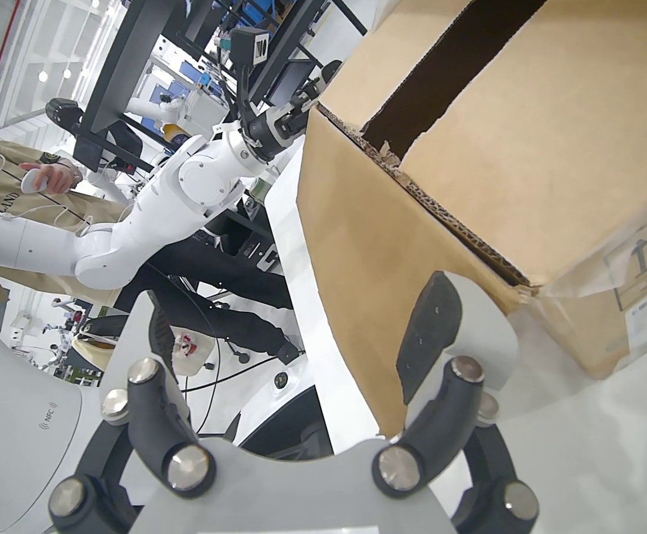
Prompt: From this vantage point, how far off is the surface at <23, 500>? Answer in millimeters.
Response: 294mm

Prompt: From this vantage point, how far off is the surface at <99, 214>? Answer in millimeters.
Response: 832mm

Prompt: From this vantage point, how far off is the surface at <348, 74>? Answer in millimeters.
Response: 265mm

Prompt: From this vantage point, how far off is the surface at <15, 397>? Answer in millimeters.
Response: 323mm

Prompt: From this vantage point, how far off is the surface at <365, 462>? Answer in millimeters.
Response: 61mm

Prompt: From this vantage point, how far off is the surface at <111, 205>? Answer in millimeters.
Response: 877mm

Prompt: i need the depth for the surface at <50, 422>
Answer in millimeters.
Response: 346mm

